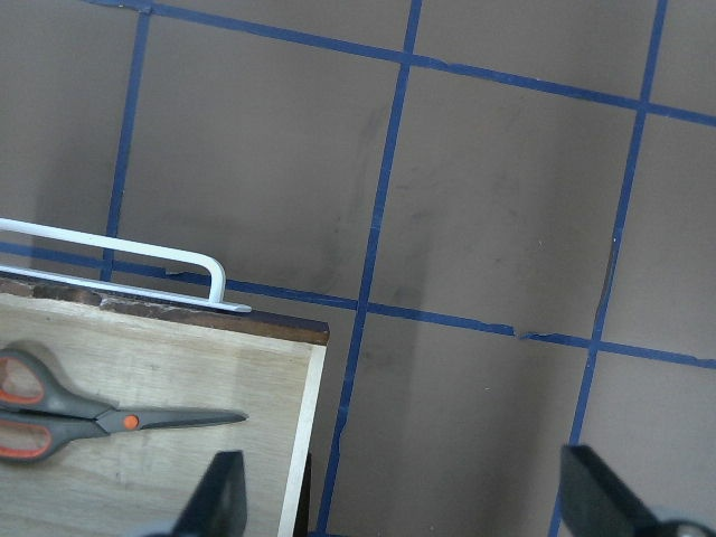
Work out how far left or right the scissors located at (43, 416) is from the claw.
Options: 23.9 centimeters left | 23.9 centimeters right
23.9 centimeters left
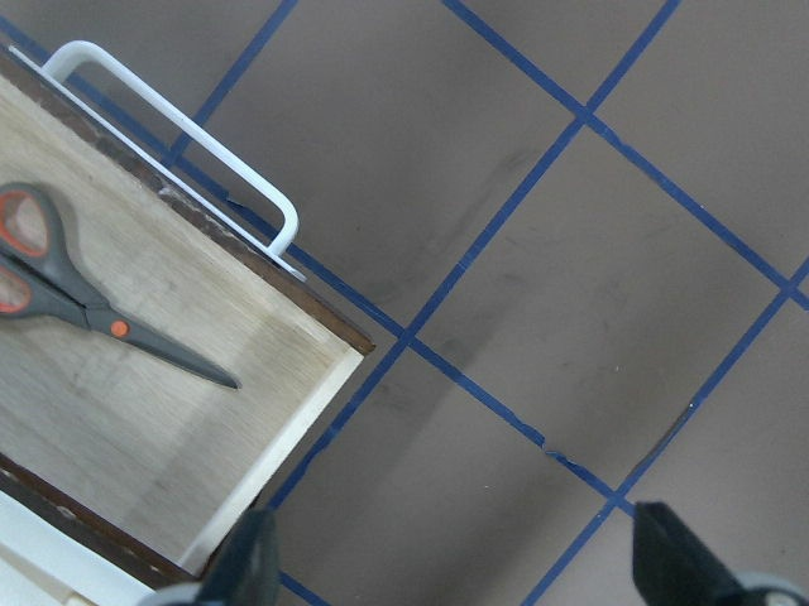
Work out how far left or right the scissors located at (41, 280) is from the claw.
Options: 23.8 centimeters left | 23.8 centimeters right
23.8 centimeters left
